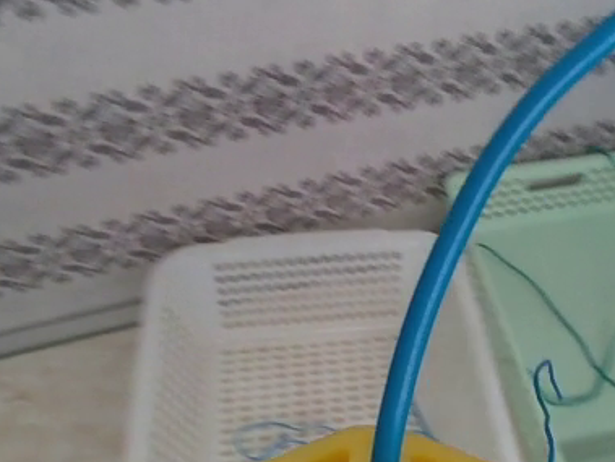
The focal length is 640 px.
**distance from camera to the spot at pixel (x=52, y=180)? A rough figure will do. Tell me briefly.**
Approximately 534mm.

**Is the spot at pixel (x=88, y=385) farther from the camera than the spot at pixel (x=343, y=62)?**
Yes.

**Camera-to-spot at pixel (x=391, y=104) range? A rough figure will do. Tell me briefly.**
Estimated at 562mm.

**is the camera less than 1000mm away from the spot at pixel (x=137, y=198)**
Yes.

**I'd like the distance from the camera to the spot at pixel (x=122, y=281). A rough figure will do. Tell me briefly.**
Close to 642mm.

